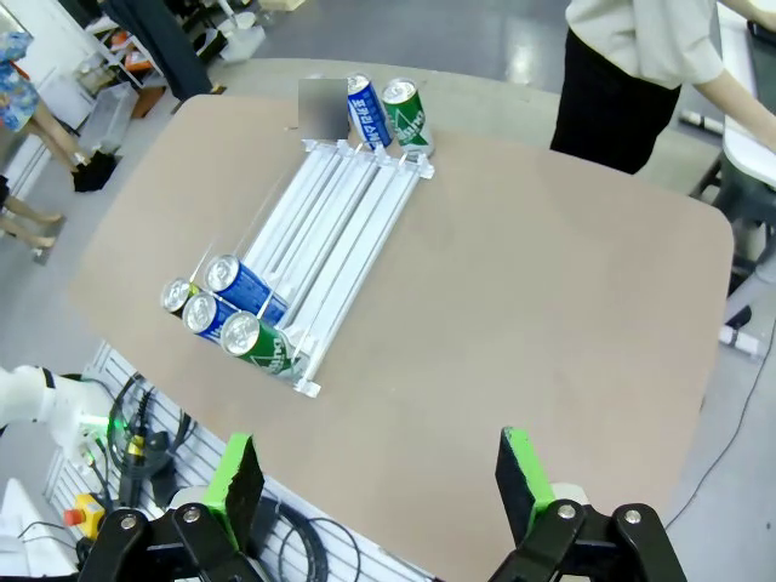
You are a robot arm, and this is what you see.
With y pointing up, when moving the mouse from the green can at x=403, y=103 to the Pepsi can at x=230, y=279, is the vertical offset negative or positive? negative
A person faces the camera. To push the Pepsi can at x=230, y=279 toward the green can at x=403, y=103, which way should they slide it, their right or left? left
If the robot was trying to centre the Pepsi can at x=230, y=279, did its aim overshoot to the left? no
